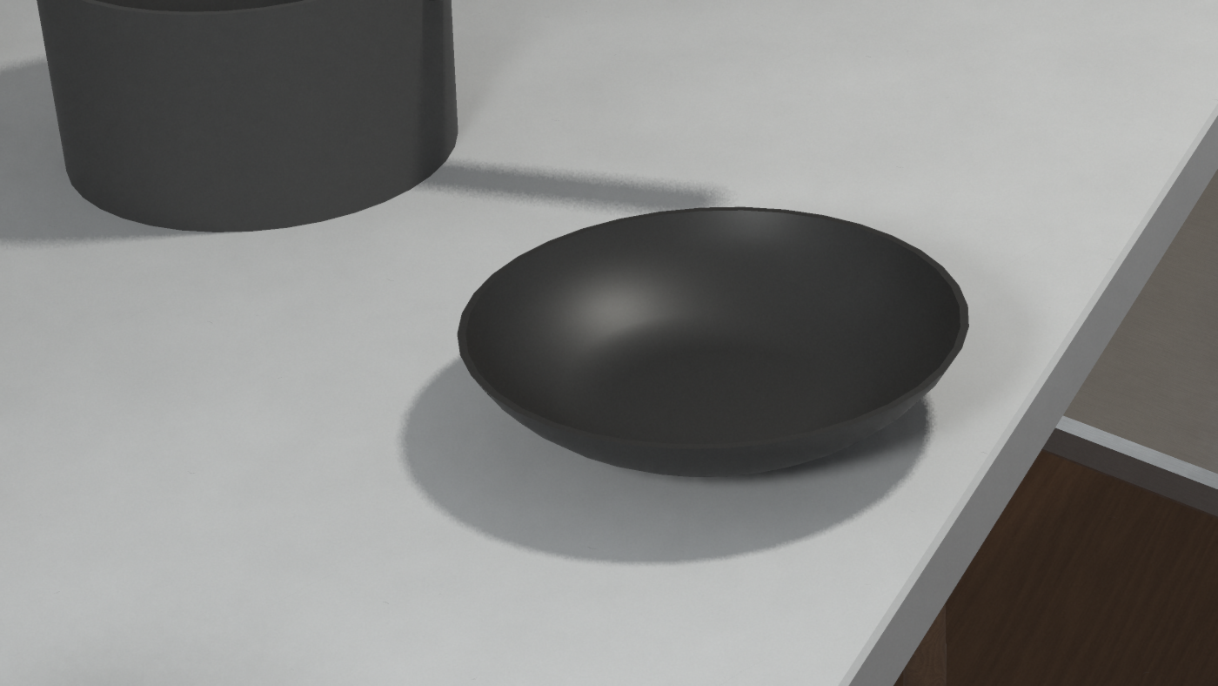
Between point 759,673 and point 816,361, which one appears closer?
point 759,673

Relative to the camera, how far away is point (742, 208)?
1264 millimetres

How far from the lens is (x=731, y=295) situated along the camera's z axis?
1255 millimetres

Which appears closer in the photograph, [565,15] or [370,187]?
[370,187]

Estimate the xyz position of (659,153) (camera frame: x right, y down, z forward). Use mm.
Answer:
(21, -78, 1395)

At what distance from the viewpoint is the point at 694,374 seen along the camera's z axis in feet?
4.002

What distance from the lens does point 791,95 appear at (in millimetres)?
1439

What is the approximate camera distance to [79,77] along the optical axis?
1.348m

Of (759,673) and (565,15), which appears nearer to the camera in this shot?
(759,673)

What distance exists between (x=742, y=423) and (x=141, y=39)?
30.1 cm

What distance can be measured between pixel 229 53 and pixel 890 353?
0.960ft

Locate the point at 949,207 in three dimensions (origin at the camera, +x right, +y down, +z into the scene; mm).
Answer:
(135, -53, 1337)

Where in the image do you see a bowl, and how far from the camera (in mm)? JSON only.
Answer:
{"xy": [713, 338], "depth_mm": 1243}

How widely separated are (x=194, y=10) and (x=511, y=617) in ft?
1.546

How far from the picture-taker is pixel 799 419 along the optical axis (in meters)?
1.188

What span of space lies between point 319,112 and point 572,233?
138 millimetres

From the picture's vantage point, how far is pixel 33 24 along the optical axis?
5.095 ft

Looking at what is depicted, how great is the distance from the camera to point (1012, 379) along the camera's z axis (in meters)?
1.212
